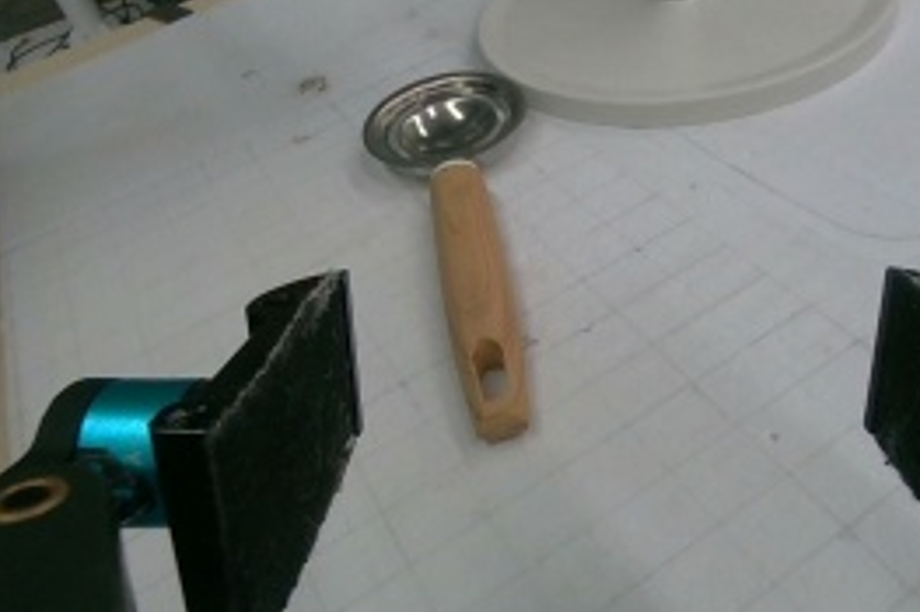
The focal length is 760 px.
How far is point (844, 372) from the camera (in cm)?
21.8
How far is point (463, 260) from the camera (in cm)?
25.6
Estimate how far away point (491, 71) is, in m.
0.383
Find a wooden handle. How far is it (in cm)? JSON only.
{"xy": [487, 333], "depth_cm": 23.3}
